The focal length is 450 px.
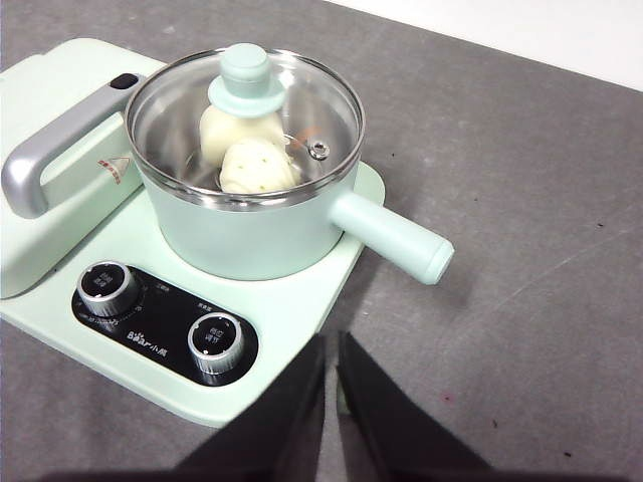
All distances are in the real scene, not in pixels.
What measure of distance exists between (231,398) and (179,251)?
0.379ft

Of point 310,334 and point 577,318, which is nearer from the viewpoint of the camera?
point 310,334

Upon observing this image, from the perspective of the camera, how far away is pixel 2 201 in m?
0.310

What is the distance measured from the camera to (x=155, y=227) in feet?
1.156

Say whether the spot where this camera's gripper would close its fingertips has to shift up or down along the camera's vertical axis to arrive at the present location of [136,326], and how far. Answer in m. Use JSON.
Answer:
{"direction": "down", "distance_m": 0.028}

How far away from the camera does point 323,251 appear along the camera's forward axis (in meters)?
0.342

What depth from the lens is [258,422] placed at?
0.078 m

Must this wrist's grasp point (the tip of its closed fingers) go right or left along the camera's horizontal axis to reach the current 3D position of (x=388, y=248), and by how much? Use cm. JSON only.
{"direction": "right", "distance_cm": 3.7}

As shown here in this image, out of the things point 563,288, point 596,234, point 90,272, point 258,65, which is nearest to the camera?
point 258,65

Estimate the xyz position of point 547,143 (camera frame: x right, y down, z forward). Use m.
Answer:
(0.260, -0.116, 0.545)

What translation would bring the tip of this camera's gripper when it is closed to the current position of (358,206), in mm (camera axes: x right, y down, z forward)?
(18, -52, 178)

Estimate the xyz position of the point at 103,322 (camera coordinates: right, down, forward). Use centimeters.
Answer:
(-14.8, 5.5, 29.9)

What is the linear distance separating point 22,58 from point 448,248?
0.595m

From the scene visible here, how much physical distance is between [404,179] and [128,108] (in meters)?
0.288

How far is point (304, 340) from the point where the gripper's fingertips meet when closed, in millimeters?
188

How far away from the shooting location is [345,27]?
2.228ft

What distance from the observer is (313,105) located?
1.139ft

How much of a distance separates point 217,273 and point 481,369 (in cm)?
22.0

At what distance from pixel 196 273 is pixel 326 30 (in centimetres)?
48.3

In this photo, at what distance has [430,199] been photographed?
1.557ft

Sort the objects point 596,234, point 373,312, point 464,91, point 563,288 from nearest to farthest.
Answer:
point 373,312 → point 563,288 → point 596,234 → point 464,91

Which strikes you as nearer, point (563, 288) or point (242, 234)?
point (242, 234)

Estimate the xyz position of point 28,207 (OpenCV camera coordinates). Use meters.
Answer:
(-0.198, -0.021, 0.300)

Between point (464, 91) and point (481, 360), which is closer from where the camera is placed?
point (481, 360)

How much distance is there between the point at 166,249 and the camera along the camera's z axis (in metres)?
0.341

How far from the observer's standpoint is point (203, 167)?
0.344 meters
